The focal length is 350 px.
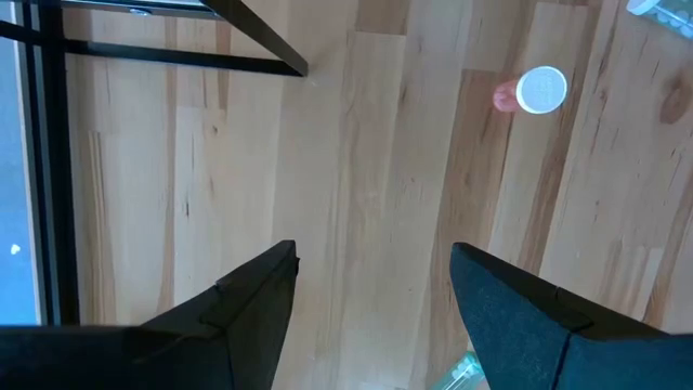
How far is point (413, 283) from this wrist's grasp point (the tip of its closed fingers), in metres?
0.195

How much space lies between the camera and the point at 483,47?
25.3cm

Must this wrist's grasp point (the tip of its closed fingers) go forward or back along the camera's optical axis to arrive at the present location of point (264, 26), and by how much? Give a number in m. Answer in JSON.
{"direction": "forward", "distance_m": 0.056}

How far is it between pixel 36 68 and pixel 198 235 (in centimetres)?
17.7

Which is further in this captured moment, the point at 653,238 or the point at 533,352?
the point at 653,238

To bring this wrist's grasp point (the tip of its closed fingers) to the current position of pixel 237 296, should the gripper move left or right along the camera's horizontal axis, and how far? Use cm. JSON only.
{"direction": "left", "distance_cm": 3.2}

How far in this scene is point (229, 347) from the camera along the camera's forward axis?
0.056m

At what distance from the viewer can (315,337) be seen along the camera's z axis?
1.016 feet

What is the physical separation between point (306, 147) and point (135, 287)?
20.5 cm

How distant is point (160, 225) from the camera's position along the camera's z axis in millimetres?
304

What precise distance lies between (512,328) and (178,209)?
28.9 centimetres

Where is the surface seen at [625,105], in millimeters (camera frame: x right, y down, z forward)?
(201, -67, 252)

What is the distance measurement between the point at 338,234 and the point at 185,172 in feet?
0.453

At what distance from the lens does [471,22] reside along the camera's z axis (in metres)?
0.251

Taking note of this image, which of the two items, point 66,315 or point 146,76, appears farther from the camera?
point 66,315

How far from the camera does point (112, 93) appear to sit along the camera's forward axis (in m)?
0.286

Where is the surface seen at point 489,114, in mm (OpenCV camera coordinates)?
(106, -63, 262)

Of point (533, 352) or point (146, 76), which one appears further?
point (146, 76)

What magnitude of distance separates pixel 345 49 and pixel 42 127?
0.818ft

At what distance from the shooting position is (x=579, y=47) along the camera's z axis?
248mm

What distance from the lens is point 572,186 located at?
0.873ft

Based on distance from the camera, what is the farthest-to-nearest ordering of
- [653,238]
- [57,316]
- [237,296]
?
[57,316] → [653,238] → [237,296]

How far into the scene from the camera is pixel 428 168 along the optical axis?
27.3 centimetres

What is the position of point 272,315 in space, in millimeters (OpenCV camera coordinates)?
(-17, 27, 80)

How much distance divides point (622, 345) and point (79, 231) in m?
0.385

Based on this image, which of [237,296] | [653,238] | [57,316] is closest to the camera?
[237,296]

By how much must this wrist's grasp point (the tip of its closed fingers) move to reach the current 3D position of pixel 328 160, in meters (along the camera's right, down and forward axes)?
(-0.026, -0.048, 0.170)
